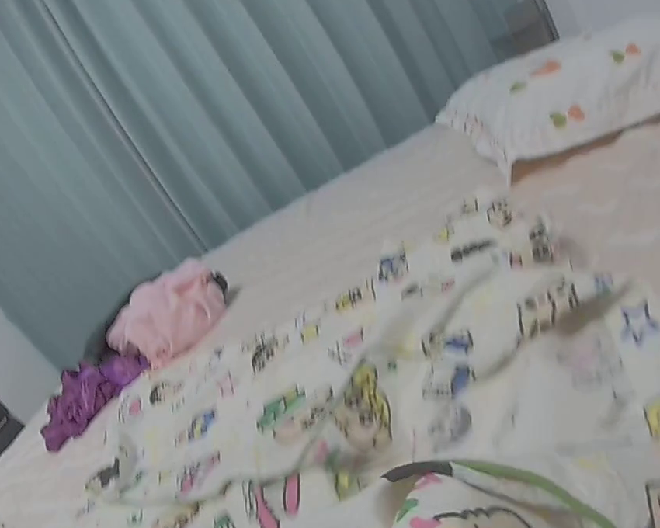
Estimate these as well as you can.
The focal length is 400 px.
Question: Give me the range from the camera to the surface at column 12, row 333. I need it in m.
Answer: Roughly 2.312 m

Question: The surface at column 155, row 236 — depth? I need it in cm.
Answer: Roughly 192.7 cm

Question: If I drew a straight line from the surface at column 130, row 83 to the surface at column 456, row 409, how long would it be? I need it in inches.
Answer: Roughly 77.1 in

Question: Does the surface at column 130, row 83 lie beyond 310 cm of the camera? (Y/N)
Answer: N

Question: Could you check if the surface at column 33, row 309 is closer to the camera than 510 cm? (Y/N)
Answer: Y

